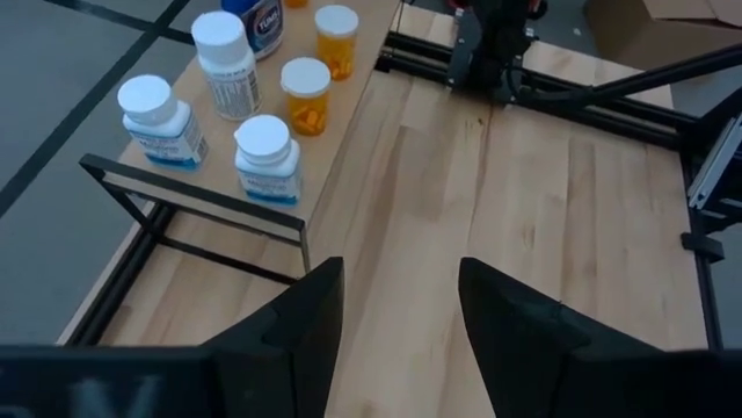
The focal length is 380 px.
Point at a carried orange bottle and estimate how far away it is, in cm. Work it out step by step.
Position in the image: (343, 24)
Opposite edges: (318, 42), (355, 42)
Apparent size = 355 - 318 = 37 px
Real size ~ 3.9 cm
Distance = focal length * real size / apparent size = 380 * 3.9 / 37 = 40.1 cm
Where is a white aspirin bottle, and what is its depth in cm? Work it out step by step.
Position in the image: (217, 29)
Opposite edges: (204, 73), (254, 55)
Apparent size = sqrt((254 - 204)**2 + (73 - 55)**2) = 53 px
Real size ~ 4.7 cm
Distance = focal length * real size / apparent size = 380 * 4.7 / 53 = 33.7 cm
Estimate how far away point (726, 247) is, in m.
0.572
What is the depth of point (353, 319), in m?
0.457
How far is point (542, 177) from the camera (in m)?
0.588
